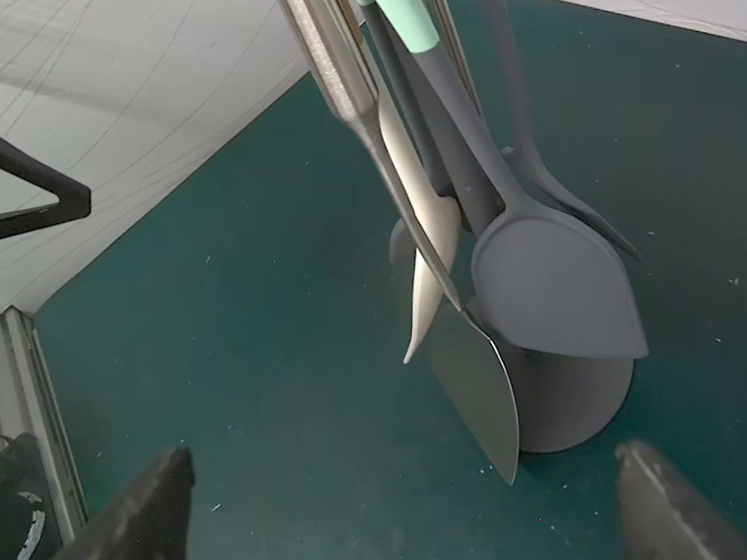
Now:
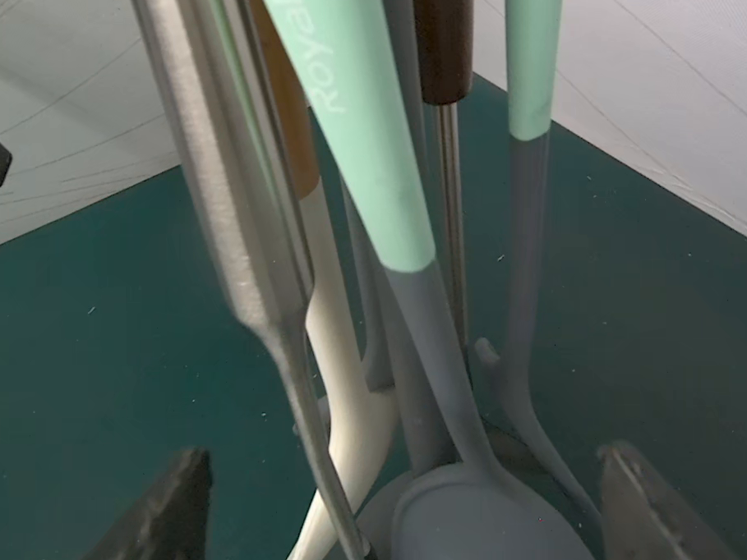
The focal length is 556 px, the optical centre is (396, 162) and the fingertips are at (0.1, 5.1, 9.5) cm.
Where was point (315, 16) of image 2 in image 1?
out of view
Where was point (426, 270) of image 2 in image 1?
[436, 48]
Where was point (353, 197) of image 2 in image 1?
[388, 14]
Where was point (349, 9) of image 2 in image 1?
out of view
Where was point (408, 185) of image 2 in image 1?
out of view
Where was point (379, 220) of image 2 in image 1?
[402, 22]
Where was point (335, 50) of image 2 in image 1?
out of view
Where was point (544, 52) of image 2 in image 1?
out of view
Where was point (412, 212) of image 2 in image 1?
[418, 10]
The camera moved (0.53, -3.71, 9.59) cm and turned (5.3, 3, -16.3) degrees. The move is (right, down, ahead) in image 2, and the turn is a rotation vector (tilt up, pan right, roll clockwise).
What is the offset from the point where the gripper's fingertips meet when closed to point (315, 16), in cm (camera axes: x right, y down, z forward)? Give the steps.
Match in image 1: out of view, so can't triangulate
Depth ≈ 7.6 cm
Right of the camera = (x − centre x) × depth / focal length = (315 − 396) × 7.6 / 556 = -1.1 cm
Down from the camera = (y − centre y) × depth / focal length = (16 − 162) × 7.6 / 556 = -2.0 cm
Offset = (right, down, depth) − fingertips = (-1.1, -2.0, 7.6) − (0.1, 5.1, 9.5) = (-1.2, -7.1, -1.9) cm
Between the fingers? no
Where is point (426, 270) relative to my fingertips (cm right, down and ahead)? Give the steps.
Match in image 1: (436, 48)
Lens distortion: small, but non-square pixels can throw off triangulation
Depth ≈ 11.2 cm
Right of the camera ≈ 0.6 cm
Down from the camera ≈ 2.0 cm
Offset = (right, down, depth) − fingertips = (0.6, 2.0, 11.2) − (0.1, 5.1, 9.5) = (0.5, -3.1, 1.7) cm
Between the fingers? no
